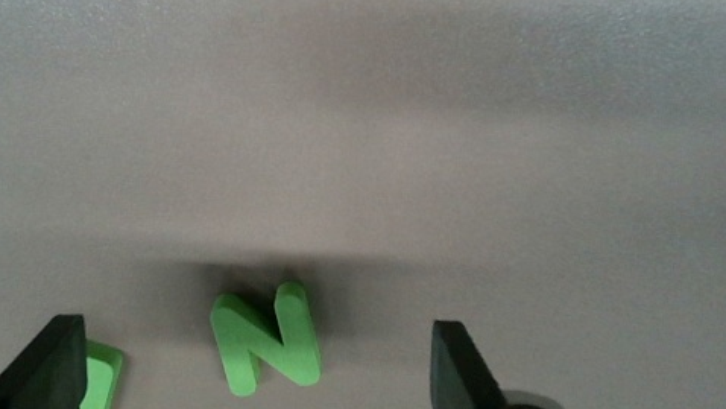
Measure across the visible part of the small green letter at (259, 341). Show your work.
Real size ≈ 3.0 cm
Opposite edges: (219, 349), (313, 331)
Apparent size = √((313 - 219)² + (349 - 331)²) = 96 px
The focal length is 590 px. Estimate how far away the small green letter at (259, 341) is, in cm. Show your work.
Distance from the camera = focal length × real size / apparent size = 590 × 3.0 / 96 = 18.4 cm
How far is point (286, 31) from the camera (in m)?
0.17
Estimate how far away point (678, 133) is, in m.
0.17
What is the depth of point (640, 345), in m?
0.18
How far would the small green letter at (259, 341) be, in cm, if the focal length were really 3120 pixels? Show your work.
Distance from the camera = focal length × real size / apparent size = 3120 × 3.0 / 96 = 97.5 cm
